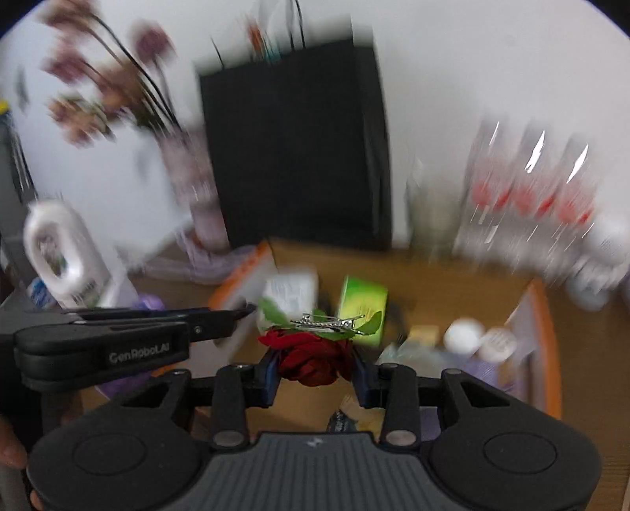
Question: Camera-to-surface at (301, 465) range?
Answer: Approximately 48 mm.

Question: Point to a red rose, then give the depth in millimeters.
Answer: (311, 358), 127 mm

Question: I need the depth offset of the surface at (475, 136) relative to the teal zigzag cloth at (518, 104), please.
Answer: No teal zigzag cloth visible.

Question: The surface at (506, 159) vs the silver hairclip: is the first one farther from the camera?
Answer: Yes.

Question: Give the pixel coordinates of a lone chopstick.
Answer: No lone chopstick in this image.

